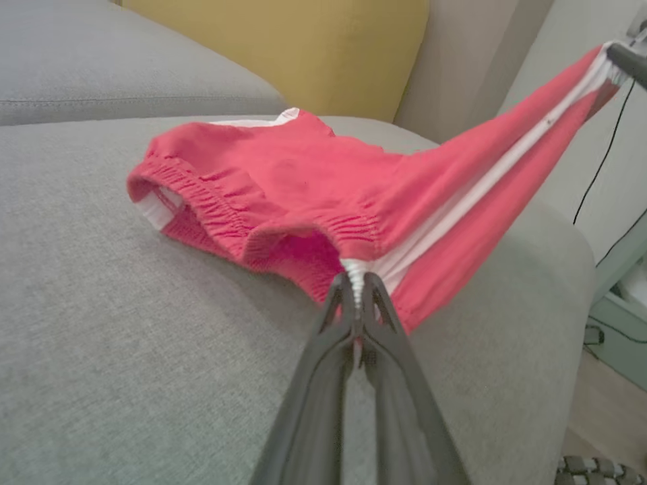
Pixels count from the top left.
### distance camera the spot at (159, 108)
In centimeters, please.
Looks like 55.5cm.

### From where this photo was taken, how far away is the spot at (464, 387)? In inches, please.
Maybe 7.4in.

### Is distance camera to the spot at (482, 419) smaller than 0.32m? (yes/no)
yes

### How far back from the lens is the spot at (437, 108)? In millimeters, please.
The spot at (437, 108) sits about 905mm away.

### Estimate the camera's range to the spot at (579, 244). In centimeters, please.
Depth: 41.2cm.

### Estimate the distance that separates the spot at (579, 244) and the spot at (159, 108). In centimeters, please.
Just about 66.0cm.

